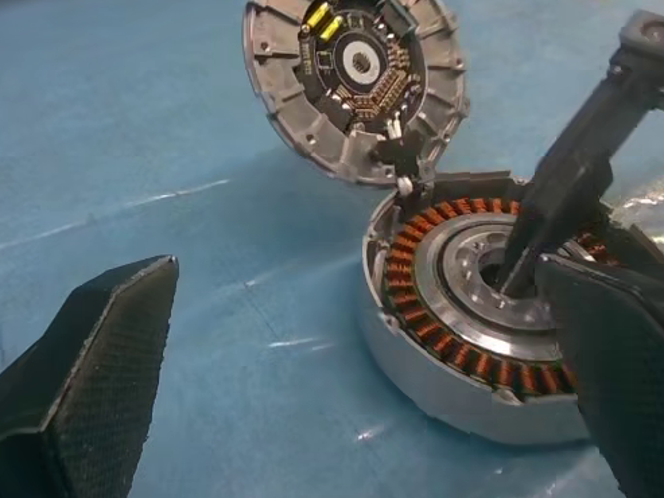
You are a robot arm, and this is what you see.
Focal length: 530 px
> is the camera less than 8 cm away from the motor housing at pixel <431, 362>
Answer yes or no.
No
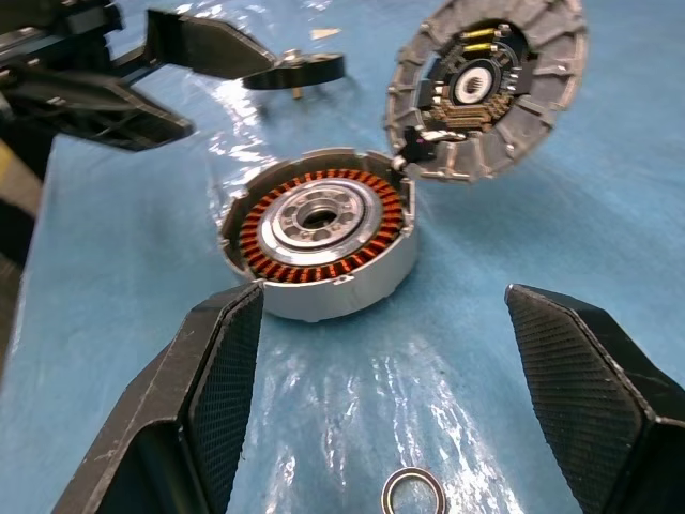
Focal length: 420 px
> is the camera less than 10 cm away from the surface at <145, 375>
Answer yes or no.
Yes
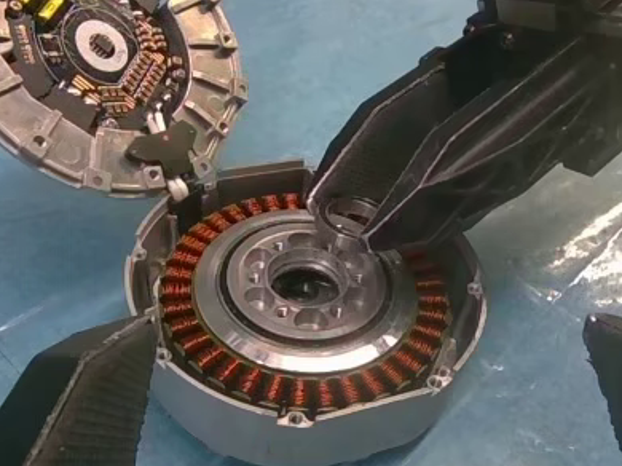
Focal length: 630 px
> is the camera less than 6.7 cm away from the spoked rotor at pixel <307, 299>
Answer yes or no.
No
